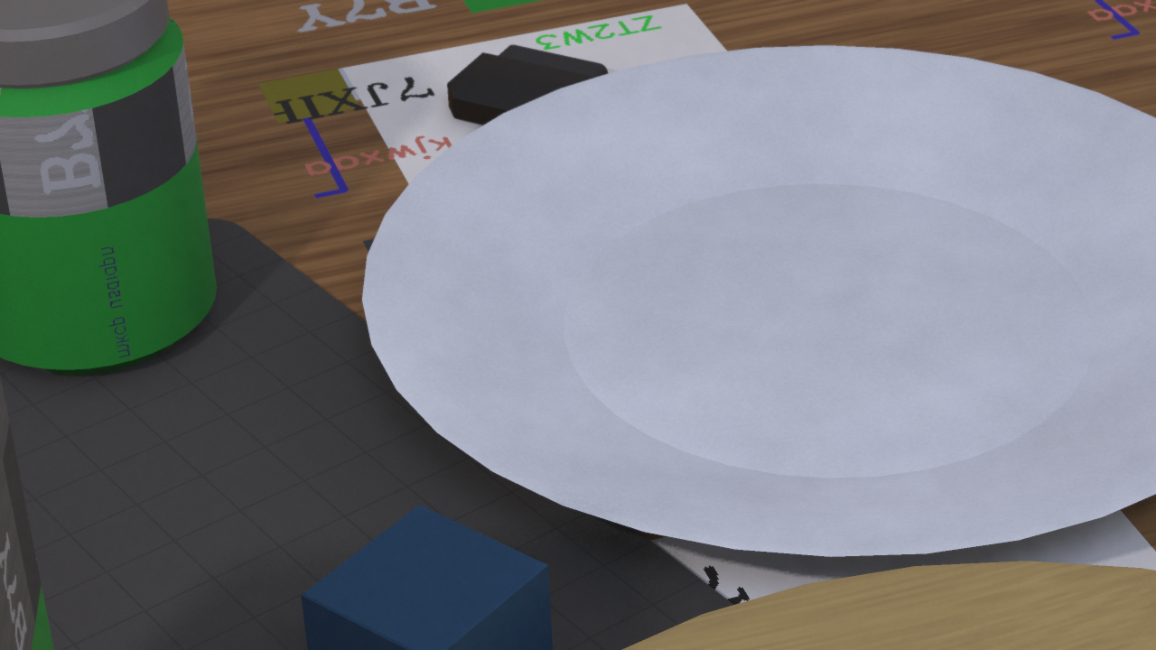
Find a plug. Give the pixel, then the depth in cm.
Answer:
(513,81), 72.9 cm

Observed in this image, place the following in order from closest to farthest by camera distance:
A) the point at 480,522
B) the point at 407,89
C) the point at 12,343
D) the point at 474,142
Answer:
1. the point at 480,522
2. the point at 12,343
3. the point at 474,142
4. the point at 407,89

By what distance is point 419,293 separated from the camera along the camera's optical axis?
24.54 inches

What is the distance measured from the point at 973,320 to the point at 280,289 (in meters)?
0.18

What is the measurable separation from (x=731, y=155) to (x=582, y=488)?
0.544 ft

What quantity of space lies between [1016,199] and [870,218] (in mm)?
39

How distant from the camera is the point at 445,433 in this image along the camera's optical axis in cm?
56.8

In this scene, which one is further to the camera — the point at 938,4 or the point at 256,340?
the point at 938,4

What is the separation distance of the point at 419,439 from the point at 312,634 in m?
0.10

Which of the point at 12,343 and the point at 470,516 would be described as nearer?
the point at 470,516

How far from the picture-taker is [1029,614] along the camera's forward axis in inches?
20.20

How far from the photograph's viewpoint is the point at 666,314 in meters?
0.64

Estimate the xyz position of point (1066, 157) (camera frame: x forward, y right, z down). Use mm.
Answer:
(675, 130, -45)

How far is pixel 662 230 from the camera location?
0.67 meters

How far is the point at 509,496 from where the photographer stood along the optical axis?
57.8 cm

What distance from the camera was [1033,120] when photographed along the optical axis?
0.69 m

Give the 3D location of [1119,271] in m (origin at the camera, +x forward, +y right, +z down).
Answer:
(0.638, 0.137, -0.014)

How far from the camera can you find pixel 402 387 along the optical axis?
58.3cm
